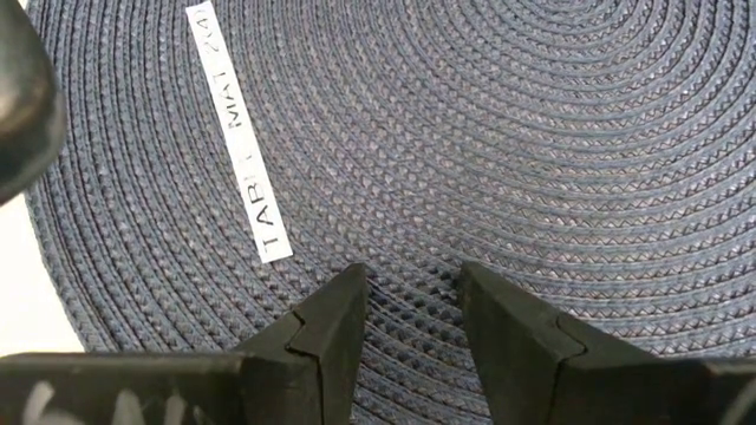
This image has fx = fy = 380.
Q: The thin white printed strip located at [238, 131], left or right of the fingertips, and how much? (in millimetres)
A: 53 millimetres to the left
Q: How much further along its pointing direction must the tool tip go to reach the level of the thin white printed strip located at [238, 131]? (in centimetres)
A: about 2.1 centimetres
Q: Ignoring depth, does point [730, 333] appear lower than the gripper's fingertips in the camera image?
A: yes
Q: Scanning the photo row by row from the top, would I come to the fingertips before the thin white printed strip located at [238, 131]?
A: no
